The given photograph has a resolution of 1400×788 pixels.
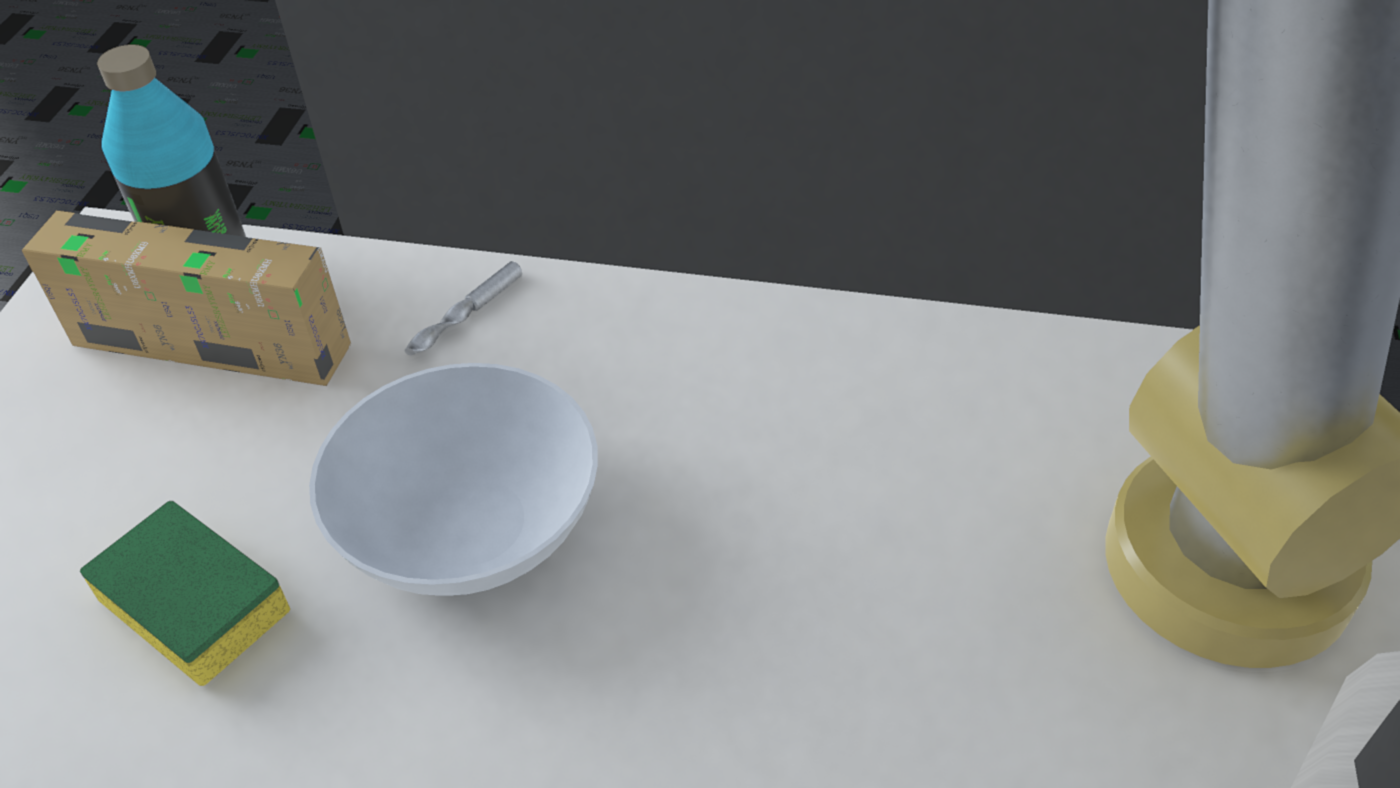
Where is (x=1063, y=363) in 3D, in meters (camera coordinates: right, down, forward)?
(0.234, -0.020, 0.845)

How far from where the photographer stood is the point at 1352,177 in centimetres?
45.6

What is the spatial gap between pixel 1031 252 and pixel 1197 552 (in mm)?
645

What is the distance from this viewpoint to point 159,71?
8.984ft

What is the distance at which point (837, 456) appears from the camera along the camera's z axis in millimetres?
797

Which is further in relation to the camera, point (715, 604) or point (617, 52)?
point (617, 52)

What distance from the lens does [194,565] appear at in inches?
28.26

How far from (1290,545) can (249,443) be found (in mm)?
594

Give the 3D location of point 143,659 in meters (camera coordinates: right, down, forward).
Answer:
(-0.302, 0.144, 0.713)

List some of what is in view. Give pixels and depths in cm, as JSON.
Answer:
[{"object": "bottle", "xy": [162, 150], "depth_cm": 80.8}, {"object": "box", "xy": [191, 296], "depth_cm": 81.4}]

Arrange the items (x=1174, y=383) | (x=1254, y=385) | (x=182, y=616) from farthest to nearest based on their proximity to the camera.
(x=182, y=616) > (x=1174, y=383) > (x=1254, y=385)

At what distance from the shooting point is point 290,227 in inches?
93.54

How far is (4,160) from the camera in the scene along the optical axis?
2.540 metres

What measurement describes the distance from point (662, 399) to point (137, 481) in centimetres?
32.4

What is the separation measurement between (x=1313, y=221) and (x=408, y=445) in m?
0.512

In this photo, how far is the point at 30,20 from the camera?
2.892 m

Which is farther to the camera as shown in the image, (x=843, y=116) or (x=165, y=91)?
(x=843, y=116)

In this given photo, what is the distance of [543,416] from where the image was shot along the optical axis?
2.558 ft
